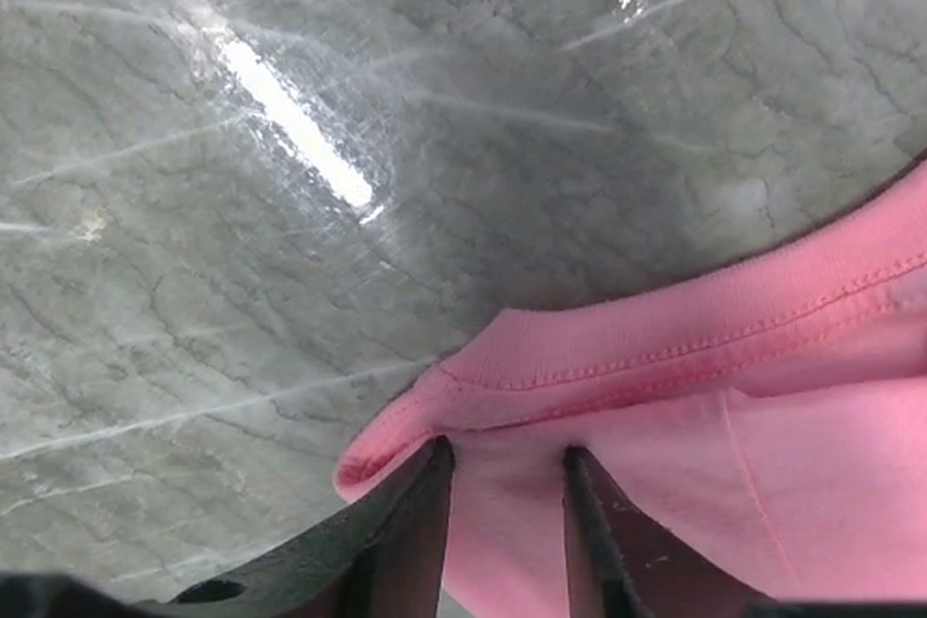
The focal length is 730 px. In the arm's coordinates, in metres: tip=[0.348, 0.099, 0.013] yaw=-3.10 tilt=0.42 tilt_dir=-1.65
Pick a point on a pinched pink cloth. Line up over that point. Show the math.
Pinched pink cloth: at (877, 410)
Spot straight below the gripper: (504, 459)
Error right in the picture ≈ 0.075 m
Error up in the picture ≈ 0.012 m
Picture right, in the arm's axes = (cos(yaw), sin(yaw)) = (cos(-3.10), sin(-3.10)) = (-0.999, -0.042)
Picture up, in the arm's axes = (-sin(yaw), cos(yaw)) = (0.042, -0.999)
Move = error right × picture right + error up × picture up = 0.075 × (-0.999, -0.042) + 0.012 × (0.042, -0.999) = (-0.074, -0.015) m
New position = tip + move = (0.348, 0.099) + (-0.074, -0.015) = (0.274, 0.084) m
Length of the move = √((-0.074)² + (-0.015)²) = 0.076 m
Lined up to begin with (within 0.02 m)? 0.076 ≥ 0.02, so no
